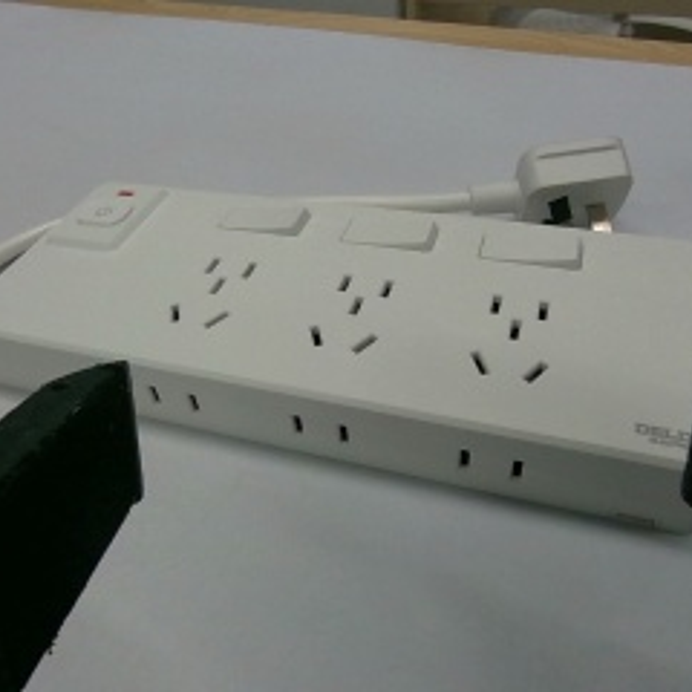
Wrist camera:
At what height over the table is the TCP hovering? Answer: I'd estimate 2.2 inches.
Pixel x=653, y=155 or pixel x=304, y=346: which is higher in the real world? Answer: It's pixel x=304, y=346.
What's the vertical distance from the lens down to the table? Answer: It's 5.5 inches up.
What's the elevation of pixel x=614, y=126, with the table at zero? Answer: It's 0.0 inches up.
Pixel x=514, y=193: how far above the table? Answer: It's 0.8 inches up.
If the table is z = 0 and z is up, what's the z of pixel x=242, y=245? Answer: Its height is 1.0 inches.
